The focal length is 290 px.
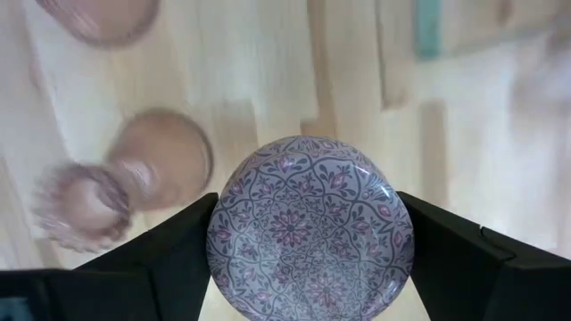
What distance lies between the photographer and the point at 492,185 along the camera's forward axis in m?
0.21

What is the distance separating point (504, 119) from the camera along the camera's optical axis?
7.96 inches

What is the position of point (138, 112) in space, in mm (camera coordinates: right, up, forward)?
(-98, 31, 197)

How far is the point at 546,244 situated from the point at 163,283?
284 millimetres

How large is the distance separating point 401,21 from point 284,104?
0.09 metres

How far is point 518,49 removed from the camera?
0.19 m

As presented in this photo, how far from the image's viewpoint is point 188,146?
0.20 metres

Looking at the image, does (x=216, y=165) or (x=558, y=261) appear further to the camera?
(x=216, y=165)

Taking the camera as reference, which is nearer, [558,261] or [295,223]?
[558,261]

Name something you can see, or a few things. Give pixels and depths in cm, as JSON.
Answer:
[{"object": "squat lavender patterned holder", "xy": [309, 226], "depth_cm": 8.8}]

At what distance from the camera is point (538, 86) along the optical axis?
0.647 ft

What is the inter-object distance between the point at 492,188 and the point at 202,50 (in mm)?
229

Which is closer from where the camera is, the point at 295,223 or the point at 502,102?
the point at 295,223

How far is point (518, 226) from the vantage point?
220 mm

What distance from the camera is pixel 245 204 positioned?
0.09 meters

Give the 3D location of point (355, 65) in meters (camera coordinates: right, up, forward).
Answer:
(0.048, 0.062, 0.193)

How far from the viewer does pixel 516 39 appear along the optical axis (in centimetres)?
19.0

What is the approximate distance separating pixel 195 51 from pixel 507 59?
0.21 m
